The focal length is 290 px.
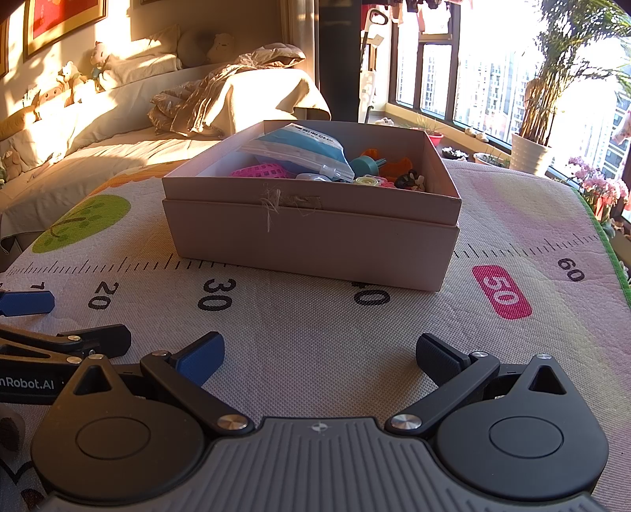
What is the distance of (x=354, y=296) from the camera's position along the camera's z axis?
0.19 metres

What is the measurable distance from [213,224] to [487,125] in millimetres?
2958

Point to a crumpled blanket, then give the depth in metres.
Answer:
(221, 98), 0.749 metres

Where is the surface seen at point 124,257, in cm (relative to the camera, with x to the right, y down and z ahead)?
(-17.5, -0.8, 22.1)

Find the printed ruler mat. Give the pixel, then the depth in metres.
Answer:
[316, 315], 0.175 metres

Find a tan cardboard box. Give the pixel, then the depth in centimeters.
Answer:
(316, 240), 18.1 centimeters

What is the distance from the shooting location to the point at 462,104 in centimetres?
245.1

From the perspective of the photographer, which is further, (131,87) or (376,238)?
(131,87)

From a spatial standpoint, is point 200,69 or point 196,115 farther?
point 200,69

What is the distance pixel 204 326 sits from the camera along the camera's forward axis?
166 millimetres

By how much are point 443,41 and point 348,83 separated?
213.9 cm

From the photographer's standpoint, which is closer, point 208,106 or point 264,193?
point 264,193

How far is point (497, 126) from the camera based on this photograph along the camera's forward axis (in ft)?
7.01

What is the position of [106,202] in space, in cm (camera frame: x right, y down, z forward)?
(-29.0, -8.7, 31.5)

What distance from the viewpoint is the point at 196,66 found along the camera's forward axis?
1.16 metres

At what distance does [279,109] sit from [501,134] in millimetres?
2328

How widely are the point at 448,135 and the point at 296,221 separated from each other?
300.8cm

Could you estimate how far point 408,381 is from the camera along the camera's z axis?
0.452 ft

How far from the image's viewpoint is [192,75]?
114.2 cm

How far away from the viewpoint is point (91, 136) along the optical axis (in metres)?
1.11

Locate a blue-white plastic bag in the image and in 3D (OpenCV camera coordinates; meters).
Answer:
(304, 147), at (-0.014, -0.102, 0.239)
